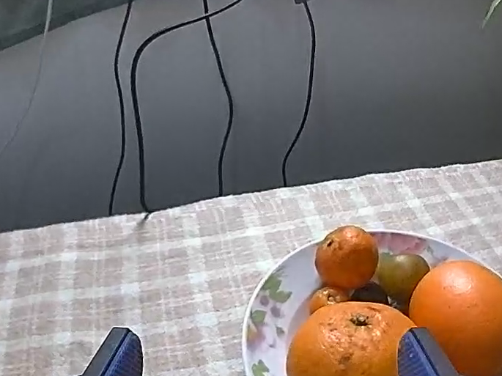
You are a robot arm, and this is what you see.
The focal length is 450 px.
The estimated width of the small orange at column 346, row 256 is 0.04 m.
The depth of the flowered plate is 0.26 m.
